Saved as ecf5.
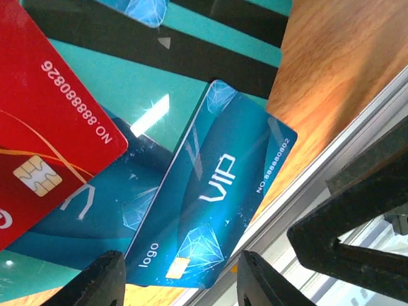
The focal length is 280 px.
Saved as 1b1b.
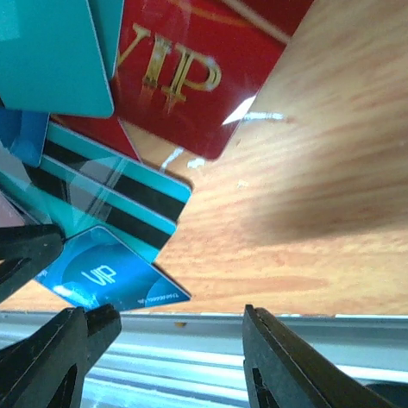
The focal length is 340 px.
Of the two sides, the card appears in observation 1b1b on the left.
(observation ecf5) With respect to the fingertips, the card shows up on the left side of the frame.
